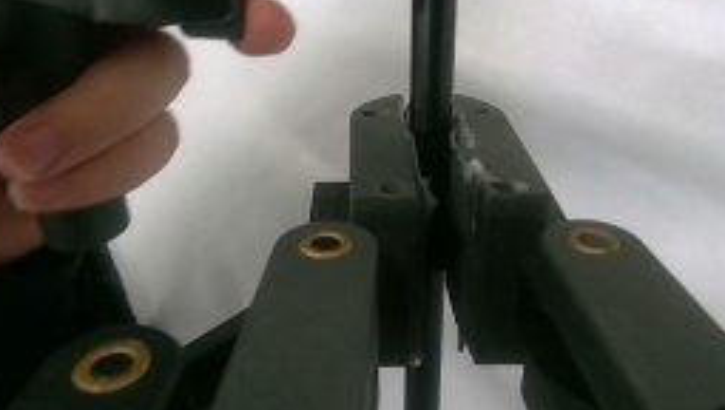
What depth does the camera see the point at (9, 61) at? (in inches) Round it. 6in from the camera.
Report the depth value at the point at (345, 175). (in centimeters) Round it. It's 23cm away.
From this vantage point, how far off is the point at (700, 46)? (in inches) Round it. About 6in from the camera.
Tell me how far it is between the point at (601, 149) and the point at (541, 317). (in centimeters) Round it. Around 9cm, point to point.
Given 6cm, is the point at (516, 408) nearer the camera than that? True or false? false
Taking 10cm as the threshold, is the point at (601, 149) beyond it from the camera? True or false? true
